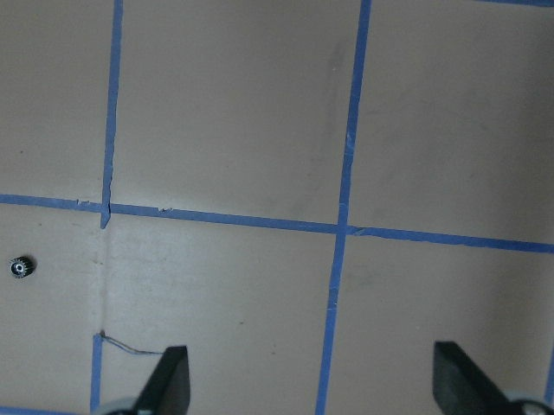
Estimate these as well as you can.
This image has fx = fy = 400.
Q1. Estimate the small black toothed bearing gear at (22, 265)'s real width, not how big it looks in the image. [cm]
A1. 2.5 centimetres

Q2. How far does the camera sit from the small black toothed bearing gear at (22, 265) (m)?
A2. 0.416 metres

